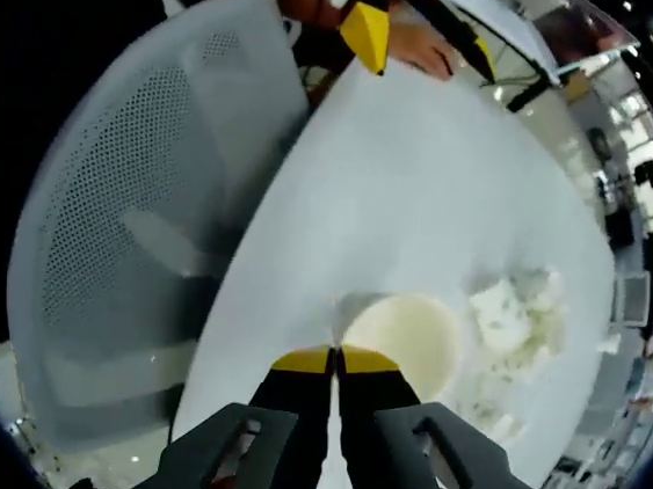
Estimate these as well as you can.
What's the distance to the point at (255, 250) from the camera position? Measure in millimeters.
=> approximately 229mm
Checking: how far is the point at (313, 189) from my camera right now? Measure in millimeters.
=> approximately 250mm
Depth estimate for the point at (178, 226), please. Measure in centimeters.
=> approximately 19.6cm
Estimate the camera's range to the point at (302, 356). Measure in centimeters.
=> approximately 10.0cm
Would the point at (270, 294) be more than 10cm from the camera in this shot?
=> yep
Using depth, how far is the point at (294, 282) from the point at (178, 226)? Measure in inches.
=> approximately 4.8in
